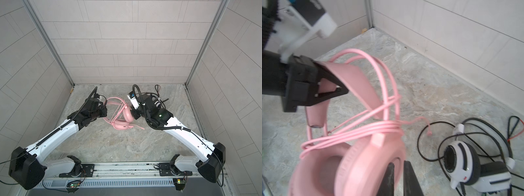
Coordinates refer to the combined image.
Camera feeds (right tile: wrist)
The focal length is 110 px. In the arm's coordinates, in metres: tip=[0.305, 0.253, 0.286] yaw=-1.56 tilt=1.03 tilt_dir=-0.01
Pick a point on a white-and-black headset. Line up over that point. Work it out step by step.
White-and-black headset: pixel (461, 163)
Spot straight below the gripper: (393, 177)
Gap right in the image ≈ 0.164 m
Gap up in the image ≈ 0.024 m
Image right, in the arm's axes = (cos(yaw), sin(yaw)) = (cos(-1.56), sin(-1.56)) = (0.011, -1.000)
Image up, in the arm's axes = (-sin(yaw), cos(yaw)) = (1.000, 0.011)
Move = gap right * image right + gap up * image up = 0.164 * (0.011, -1.000) + 0.024 * (1.000, 0.011) = (0.026, -0.164) m
Target = tip + move = (0.305, 0.253) + (0.026, -0.164) = (0.331, 0.089) m
Length of the move = sqrt(0.026^2 + (-0.164)^2) = 0.166 m
Lined up to begin with (within 0.02 m)? 0.166 >= 0.02, so no
